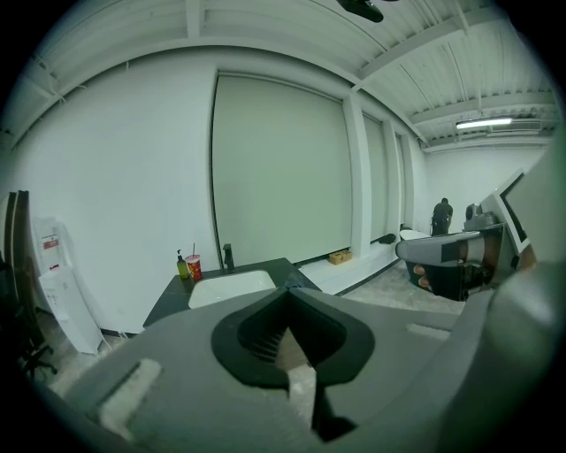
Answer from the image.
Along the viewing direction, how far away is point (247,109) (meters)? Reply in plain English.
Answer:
I'd estimate 0.97 metres.
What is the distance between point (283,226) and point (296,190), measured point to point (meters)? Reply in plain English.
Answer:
Around 0.36 metres, point to point.
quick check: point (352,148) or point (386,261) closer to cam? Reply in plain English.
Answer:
That would be point (352,148).
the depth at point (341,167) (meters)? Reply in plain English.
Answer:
I'd estimate 1.42 metres.
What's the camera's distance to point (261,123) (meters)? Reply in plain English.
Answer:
Looks like 1.04 metres.
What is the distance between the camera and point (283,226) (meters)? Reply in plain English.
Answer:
Looks like 1.25 metres.
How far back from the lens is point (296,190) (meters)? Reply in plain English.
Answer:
About 1.25 metres.
